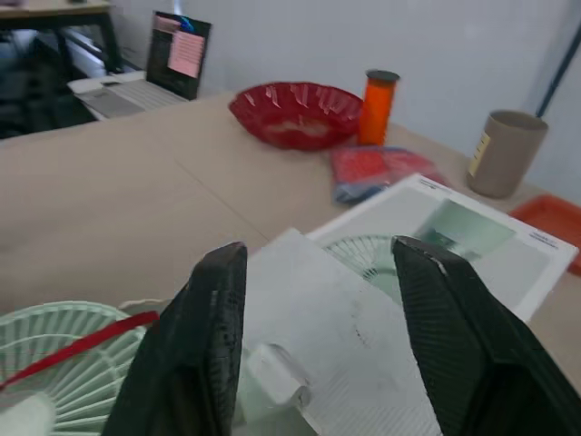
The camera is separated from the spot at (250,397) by 16 centimetres.
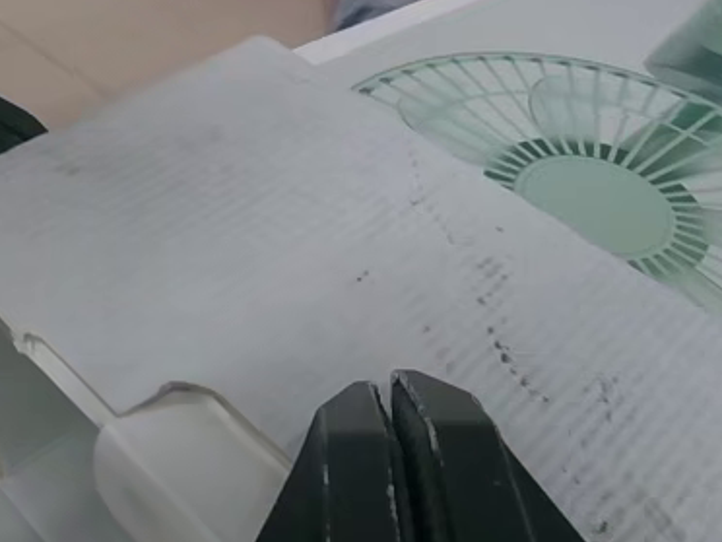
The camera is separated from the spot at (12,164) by 13 centimetres.
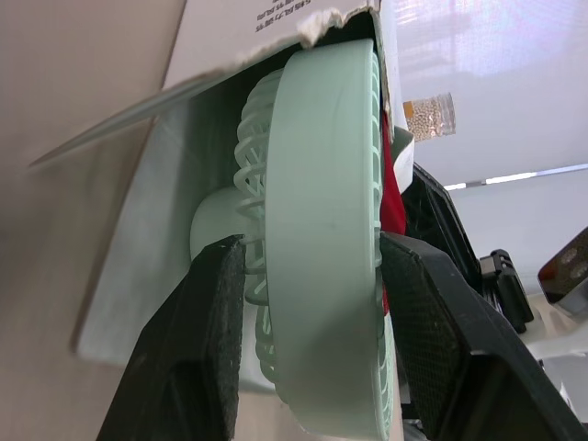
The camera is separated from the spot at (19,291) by 9 centimetres.
